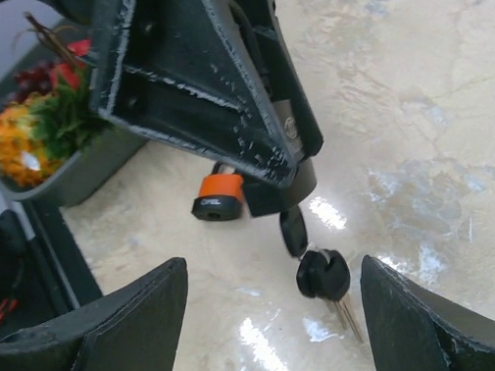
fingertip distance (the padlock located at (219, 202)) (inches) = 8.4
